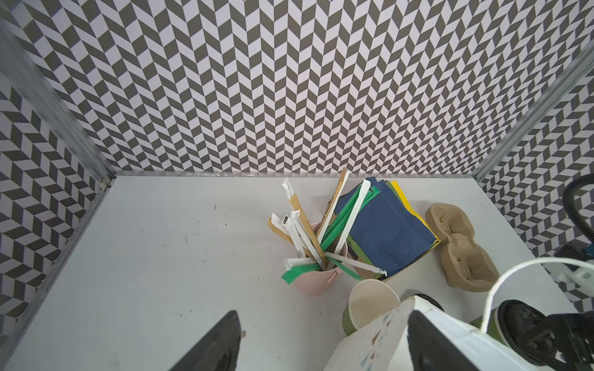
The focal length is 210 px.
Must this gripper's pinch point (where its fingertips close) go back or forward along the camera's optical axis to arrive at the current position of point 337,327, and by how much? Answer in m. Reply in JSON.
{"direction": "forward", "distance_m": 0.305}

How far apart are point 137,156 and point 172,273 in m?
0.312

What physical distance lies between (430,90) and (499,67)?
0.558 feet

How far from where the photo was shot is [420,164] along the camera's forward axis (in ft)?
2.353

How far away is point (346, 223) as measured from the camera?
368 millimetres

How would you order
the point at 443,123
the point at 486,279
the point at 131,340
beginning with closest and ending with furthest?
the point at 131,340 < the point at 486,279 < the point at 443,123

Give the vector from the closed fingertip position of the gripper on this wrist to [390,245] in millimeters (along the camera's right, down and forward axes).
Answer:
(163, 44, 356)

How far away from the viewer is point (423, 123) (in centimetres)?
60.0

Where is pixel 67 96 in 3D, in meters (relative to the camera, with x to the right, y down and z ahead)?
(-0.486, -0.190, 0.411)

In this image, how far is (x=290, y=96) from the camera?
48.1 centimetres

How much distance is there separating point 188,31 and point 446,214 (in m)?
0.692

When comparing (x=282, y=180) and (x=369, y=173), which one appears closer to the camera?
(x=282, y=180)

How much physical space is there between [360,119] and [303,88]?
173 mm

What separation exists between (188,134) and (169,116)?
0.052 meters

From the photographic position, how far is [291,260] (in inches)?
11.78

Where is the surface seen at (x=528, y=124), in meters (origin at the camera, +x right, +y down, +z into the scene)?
(0.662, -0.222, 0.647)

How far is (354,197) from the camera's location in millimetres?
368

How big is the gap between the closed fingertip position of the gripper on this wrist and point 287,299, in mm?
353

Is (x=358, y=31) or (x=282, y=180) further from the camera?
(x=282, y=180)

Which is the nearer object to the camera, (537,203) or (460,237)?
(460,237)

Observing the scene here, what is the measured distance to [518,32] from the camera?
46.6 cm

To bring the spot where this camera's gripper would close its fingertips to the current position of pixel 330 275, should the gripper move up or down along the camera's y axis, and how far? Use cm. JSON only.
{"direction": "down", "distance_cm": 7.6}

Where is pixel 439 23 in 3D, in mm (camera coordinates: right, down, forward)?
(255, -340, 428)

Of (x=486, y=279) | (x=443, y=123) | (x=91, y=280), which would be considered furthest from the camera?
(x=443, y=123)

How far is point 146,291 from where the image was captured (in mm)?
385

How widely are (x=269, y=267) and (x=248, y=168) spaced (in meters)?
0.286

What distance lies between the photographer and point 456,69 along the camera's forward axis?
19.82 inches
